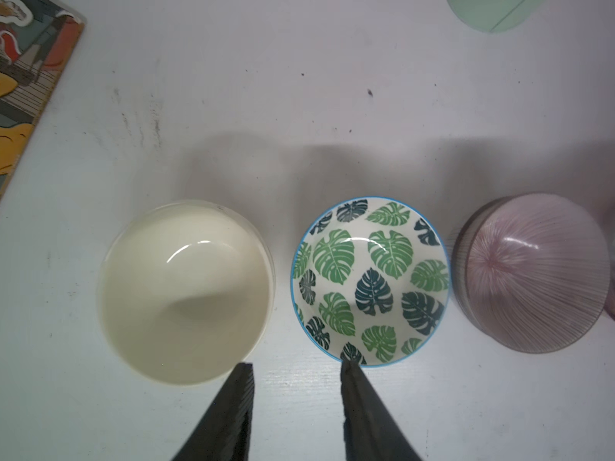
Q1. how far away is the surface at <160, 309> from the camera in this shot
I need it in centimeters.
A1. 20.9cm

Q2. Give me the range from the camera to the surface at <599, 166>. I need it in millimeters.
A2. 286mm

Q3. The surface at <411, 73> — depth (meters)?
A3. 0.267m

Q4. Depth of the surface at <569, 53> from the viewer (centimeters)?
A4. 28.1cm

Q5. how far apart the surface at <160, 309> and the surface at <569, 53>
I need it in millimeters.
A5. 468mm

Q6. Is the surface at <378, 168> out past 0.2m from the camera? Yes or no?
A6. Yes

